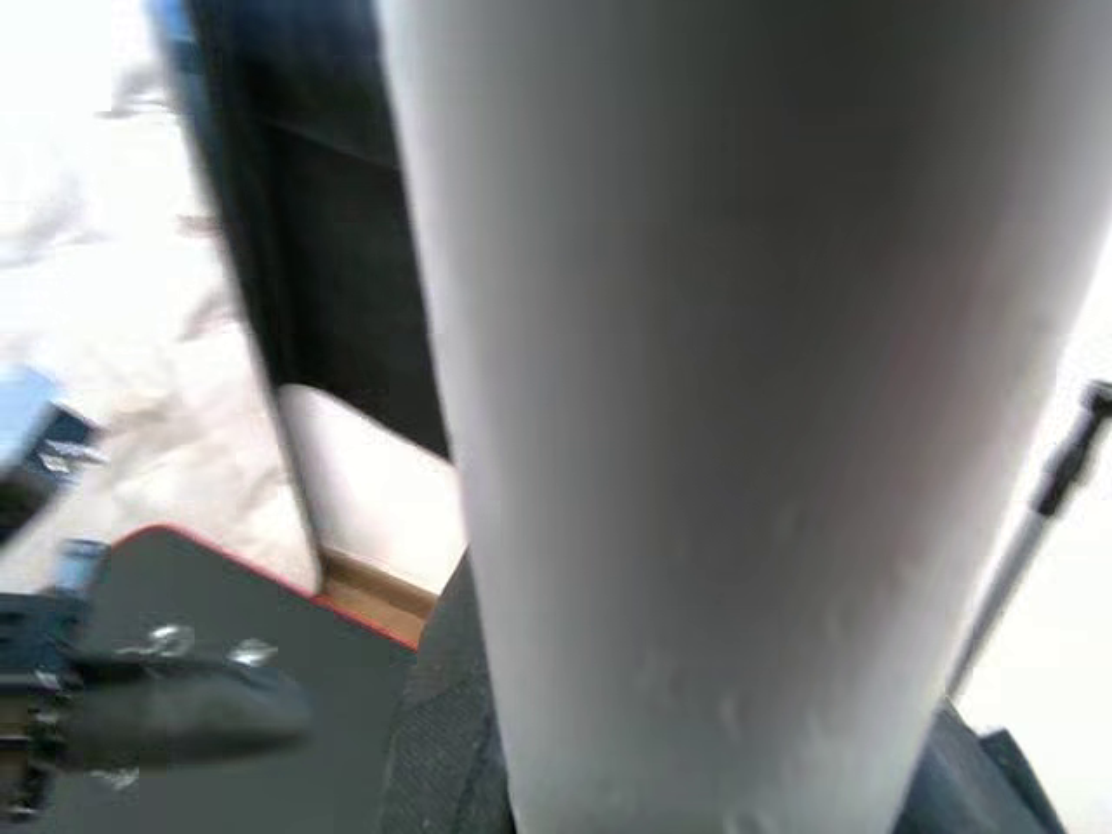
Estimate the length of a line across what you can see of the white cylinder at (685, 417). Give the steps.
Real size ≈ 6.1 cm
Endpoints: (445, 417), (1039, 417)
Size in the image = 1039 − 445 = 594 px
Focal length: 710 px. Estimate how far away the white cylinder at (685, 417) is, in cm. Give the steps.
Distance from the camera = focal length × real size / size in the image = 710 × 6.1 / 594 = 7.3 cm
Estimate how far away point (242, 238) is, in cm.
89.5
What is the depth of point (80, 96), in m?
0.680
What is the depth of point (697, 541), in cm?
7.1
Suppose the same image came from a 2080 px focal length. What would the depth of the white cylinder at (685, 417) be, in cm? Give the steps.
Distance from the camera = focal length × real size / size in the image = 2080 × 6.1 / 594 = 21.4 cm
